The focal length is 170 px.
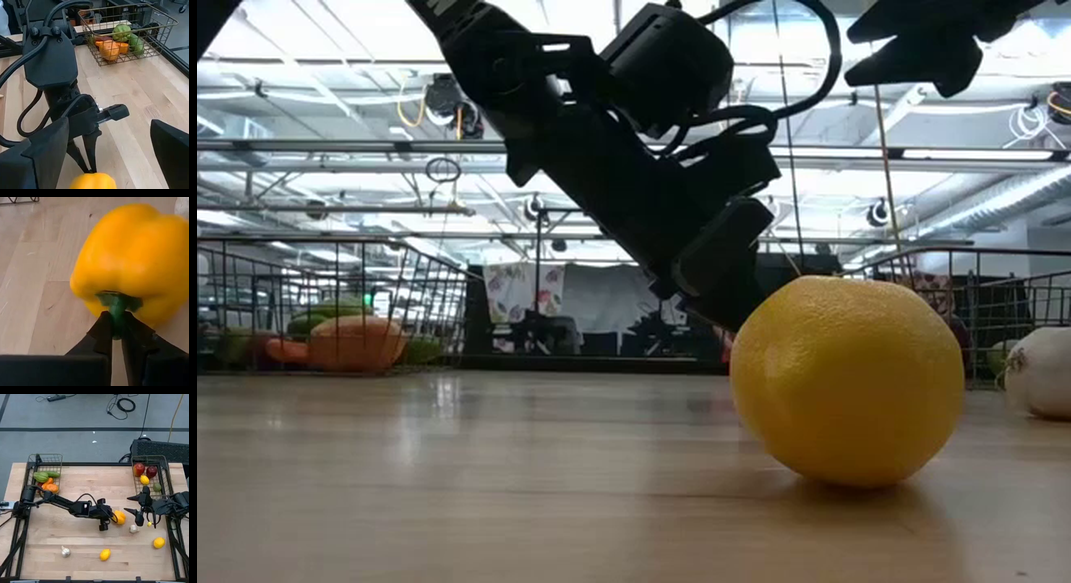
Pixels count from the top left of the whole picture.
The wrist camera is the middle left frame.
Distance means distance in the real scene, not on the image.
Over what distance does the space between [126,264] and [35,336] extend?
0.338ft

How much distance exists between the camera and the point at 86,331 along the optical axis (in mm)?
140

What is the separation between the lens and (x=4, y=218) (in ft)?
0.742

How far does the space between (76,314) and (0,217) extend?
0.586ft

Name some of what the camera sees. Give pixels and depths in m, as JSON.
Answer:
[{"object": "pepper", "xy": [141, 259], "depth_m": 0.080}]

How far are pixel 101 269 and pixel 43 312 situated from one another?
0.293ft

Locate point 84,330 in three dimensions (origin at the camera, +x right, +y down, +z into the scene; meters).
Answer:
(-0.008, 0.032, 0.141)

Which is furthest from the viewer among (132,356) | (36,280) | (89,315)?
(36,280)

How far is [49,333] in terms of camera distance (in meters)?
0.144

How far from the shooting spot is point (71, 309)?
0.497 ft

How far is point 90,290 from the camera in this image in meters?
0.099

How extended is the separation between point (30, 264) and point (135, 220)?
12.9 centimetres

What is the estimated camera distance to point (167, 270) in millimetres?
82

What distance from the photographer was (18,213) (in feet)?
0.744

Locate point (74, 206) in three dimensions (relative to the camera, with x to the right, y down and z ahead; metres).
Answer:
(-0.025, -0.108, 0.218)

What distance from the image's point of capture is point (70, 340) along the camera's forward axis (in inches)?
5.45

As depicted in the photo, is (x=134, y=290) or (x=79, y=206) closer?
(x=134, y=290)

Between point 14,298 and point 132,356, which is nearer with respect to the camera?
point 132,356
